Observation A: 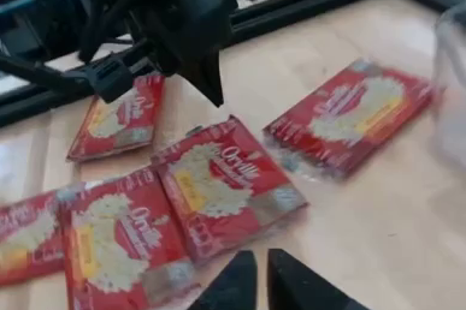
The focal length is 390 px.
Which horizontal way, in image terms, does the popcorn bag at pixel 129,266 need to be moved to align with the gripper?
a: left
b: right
b: right

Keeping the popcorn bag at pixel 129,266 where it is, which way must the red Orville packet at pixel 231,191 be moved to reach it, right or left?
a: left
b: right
a: left

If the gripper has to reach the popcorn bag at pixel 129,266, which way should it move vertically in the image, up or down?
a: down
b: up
a: down

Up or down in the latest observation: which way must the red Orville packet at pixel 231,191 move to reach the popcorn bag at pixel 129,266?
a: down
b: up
a: down

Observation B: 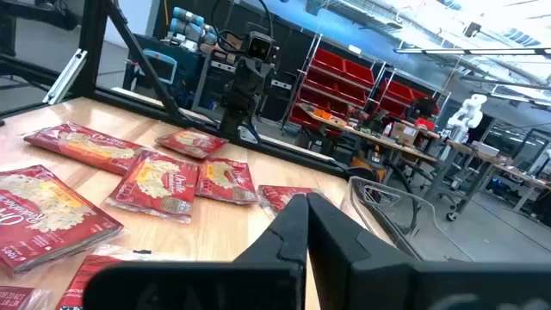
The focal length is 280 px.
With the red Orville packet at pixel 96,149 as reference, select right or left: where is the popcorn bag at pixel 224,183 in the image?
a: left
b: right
b: right

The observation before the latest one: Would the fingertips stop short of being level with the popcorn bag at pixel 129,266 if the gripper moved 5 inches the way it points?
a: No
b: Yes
b: Yes

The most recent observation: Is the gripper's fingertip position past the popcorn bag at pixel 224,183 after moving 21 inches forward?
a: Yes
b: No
a: Yes

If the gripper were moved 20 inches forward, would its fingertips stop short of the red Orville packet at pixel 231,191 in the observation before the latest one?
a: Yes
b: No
b: No

